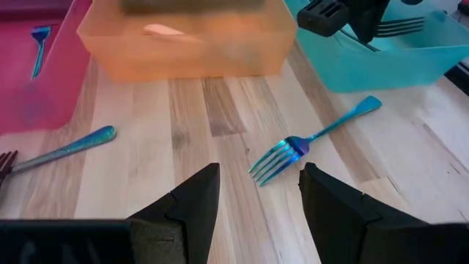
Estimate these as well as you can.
With 65 millimetres more along my pointing direction, would I still be short of the blue fork seen at (x=298, y=144)? Yes or no? Yes
For this frame, decide whether the end effector is aligned with the blue fork seen at (x=298, y=144) to within 40 millimetres. Yes or no? No
